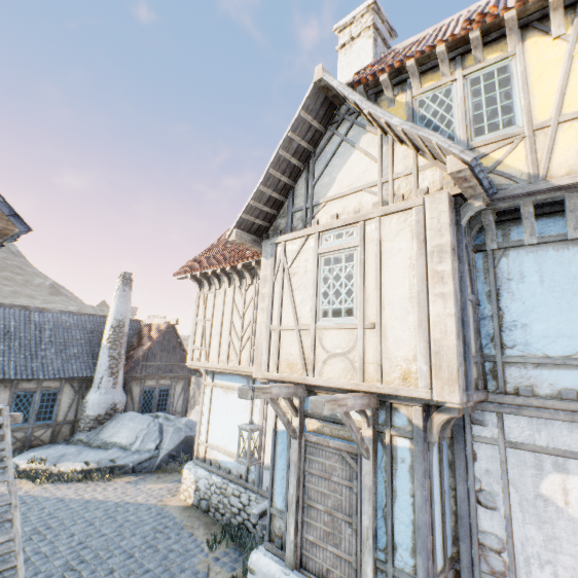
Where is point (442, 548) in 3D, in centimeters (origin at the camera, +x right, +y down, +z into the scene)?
(219, 369, 478)

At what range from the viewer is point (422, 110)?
6.00 metres

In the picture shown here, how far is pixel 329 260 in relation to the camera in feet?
20.2

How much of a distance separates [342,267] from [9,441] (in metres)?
7.39

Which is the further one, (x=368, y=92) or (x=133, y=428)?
(x=133, y=428)

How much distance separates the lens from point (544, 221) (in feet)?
16.6

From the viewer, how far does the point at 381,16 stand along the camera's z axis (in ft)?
31.6

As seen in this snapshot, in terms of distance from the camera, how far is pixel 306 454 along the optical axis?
5.91 m

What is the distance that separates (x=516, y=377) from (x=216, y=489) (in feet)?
27.0

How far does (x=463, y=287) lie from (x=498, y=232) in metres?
1.46

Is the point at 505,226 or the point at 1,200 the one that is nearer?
the point at 1,200

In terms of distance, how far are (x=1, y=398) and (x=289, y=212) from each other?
14098mm

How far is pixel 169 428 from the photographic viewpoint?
13984 millimetres

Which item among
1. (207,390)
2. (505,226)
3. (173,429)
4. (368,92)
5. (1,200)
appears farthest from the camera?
(173,429)

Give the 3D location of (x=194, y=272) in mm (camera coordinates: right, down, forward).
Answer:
(-3086, -568, 10779)

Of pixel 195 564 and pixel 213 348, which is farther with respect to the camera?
pixel 213 348

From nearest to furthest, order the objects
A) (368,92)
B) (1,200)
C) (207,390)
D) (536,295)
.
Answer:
(1,200) < (536,295) < (368,92) < (207,390)

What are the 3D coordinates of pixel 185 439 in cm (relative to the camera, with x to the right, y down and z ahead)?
(-426, 618, 1373)

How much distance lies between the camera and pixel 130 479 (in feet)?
38.1

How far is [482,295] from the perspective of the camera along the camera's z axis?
212 inches

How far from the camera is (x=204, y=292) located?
10944mm

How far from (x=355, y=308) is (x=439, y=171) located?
2.60m

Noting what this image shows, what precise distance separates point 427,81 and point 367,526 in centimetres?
755
